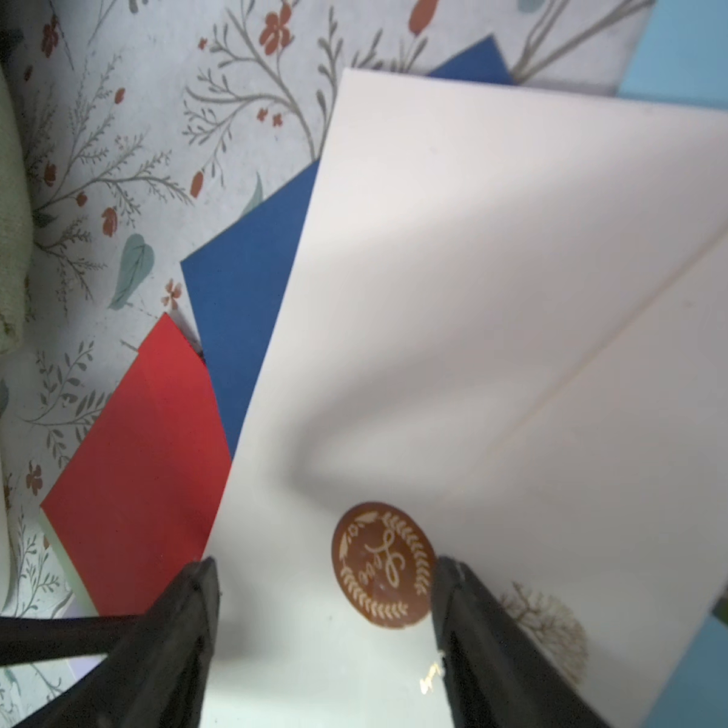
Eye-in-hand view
[request] Work out how far the gripper fingertips are from the cream envelope @ [593, 294].
[reply] 0.084 metres
